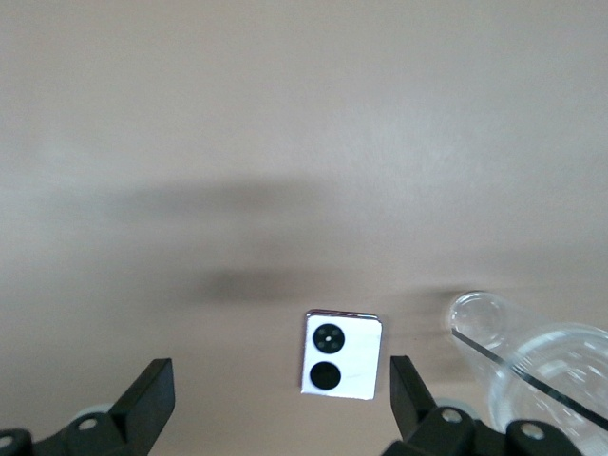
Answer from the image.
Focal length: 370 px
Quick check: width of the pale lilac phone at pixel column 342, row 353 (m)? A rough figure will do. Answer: I'd estimate 0.08 m.
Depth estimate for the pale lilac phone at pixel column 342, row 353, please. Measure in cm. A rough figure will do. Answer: Depth: 37 cm.
